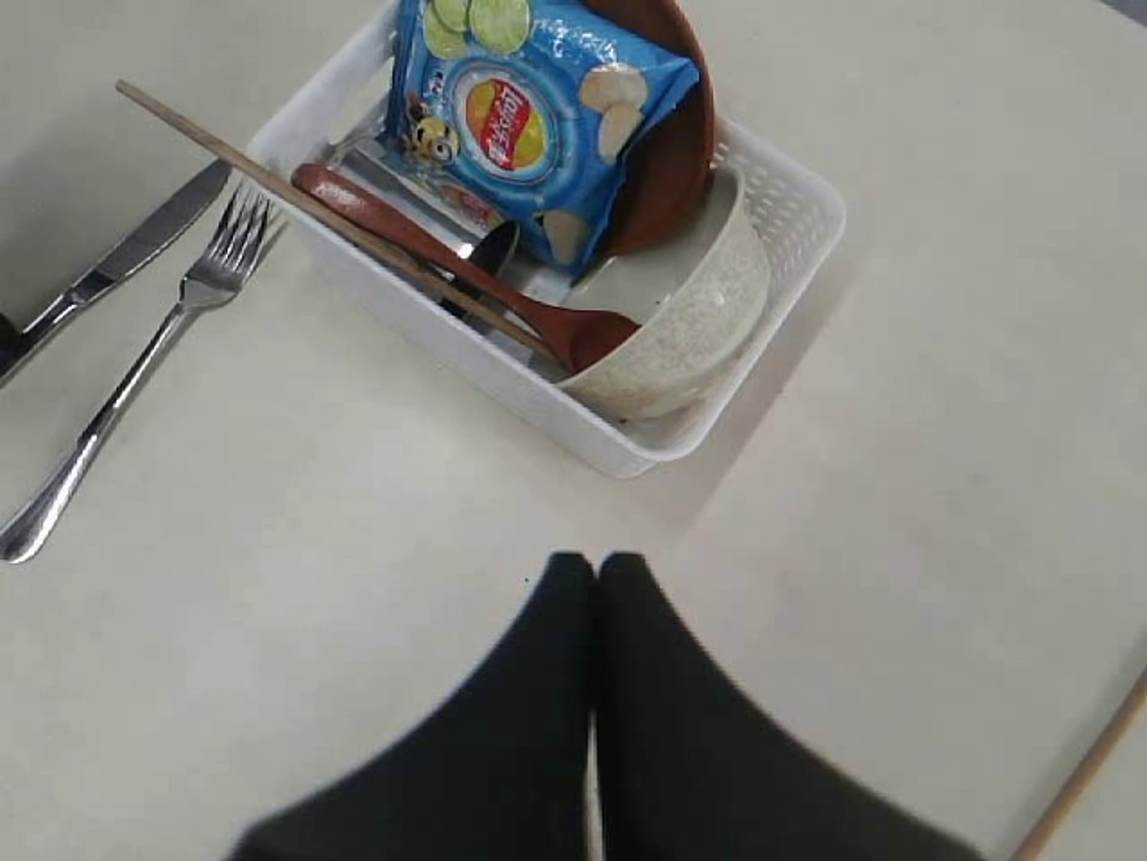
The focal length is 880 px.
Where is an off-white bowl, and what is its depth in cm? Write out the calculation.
Location: (694, 291)
Edge pixels: (571, 395), (761, 241)
Size in the image = √((761 − 571)² + (395 − 241)²) = 245 px
Real size ≈ 9.7 cm
Depth = focal length × real size / size in the image = 880 × 9.7 / 245 = 34.8 cm
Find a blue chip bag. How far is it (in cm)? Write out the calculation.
Location: (524, 99)
Edge pixels: (397, 46), (622, 165)
Size in the image = √((622 − 397)² + (165 − 46)²) = 255 px
Real size ≈ 11.5 cm
Depth = focal length × real size / size in the image = 880 × 11.5 / 255 = 39.7 cm
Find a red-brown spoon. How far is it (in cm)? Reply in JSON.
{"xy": [579, 336], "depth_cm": 37.8}
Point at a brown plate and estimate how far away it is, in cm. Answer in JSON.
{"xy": [667, 169], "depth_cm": 39.2}
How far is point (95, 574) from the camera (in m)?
0.392
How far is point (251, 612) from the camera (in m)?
0.392
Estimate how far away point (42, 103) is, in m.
0.458
